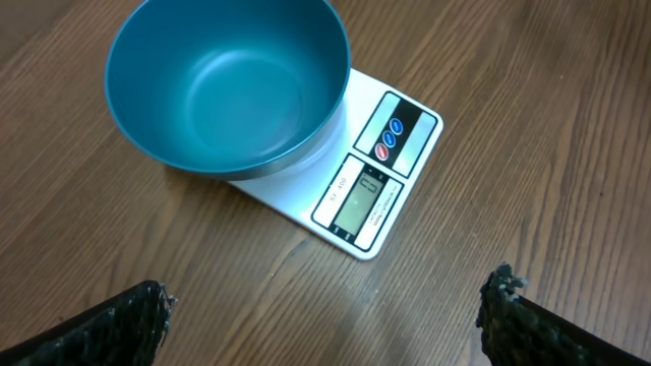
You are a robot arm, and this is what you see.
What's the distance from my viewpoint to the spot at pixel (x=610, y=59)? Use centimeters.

33.8 centimeters

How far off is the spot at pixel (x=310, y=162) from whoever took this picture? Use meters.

0.280 meters

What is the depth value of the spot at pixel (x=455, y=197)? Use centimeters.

29.6 centimeters

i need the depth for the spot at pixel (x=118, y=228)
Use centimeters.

29.3 centimeters

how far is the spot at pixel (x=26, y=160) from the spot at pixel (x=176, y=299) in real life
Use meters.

0.208 meters

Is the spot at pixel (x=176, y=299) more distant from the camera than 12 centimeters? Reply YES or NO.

YES

